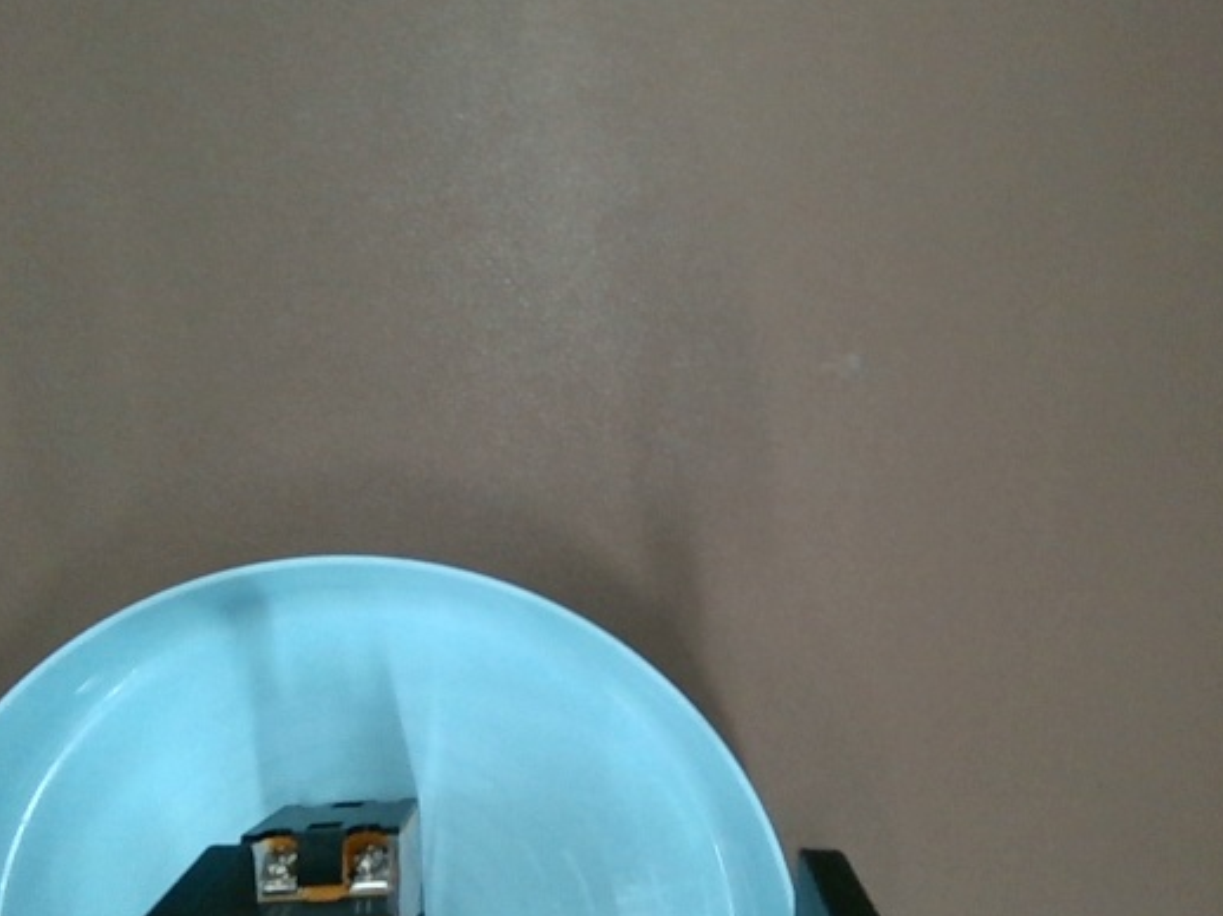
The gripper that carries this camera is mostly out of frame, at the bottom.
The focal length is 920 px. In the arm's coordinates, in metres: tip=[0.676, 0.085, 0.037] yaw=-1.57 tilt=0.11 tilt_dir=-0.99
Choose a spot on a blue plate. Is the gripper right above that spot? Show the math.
Blue plate: at (610, 898)
Spot straight below the gripper: (522, 832)
Offset right in the image ≈ 0.019 m
Offset up in the image ≈ -0.015 m
Image right, in the arm's axes = (cos(yaw), sin(yaw)) = (cos(-1.57), sin(-1.57)) = (0.001, -1.000)
Image up, in the arm's axes = (-sin(yaw), cos(yaw)) = (1.000, 0.001)
Move = offset right × image right + offset up × image up = 0.019 × (0.001, -1.000) + (-0.015) × (1.000, 0.001) = (-0.015, -0.019) m
Goal = tip + move = (0.676, 0.085) + (-0.015, -0.019) = (0.661, 0.066) m
Distance to move = √((-0.015)² + (-0.019)²) = 0.024 m
Lined up (within 0.02 m)? 0.024 ≥ 0.02, so no
